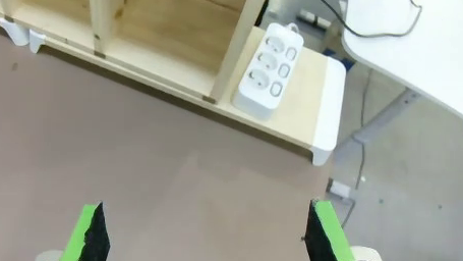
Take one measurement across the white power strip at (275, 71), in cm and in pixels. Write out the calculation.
Real span ~ 7.0 cm
Edges: (251, 59), (289, 78)
Apparent span = sqrt((289 - 251)**2 + (78 - 59)**2) = 42 px
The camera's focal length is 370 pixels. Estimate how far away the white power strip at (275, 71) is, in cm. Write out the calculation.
Depth = focal length * real span / apparent span = 370 * 7.0 / 42 = 61.7 cm
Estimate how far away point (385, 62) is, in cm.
79.0
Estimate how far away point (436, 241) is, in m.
1.55
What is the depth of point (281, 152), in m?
0.62
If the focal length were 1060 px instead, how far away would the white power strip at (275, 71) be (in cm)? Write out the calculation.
Depth = focal length * real span / apparent span = 1060 * 7.0 / 42 = 176.7 cm
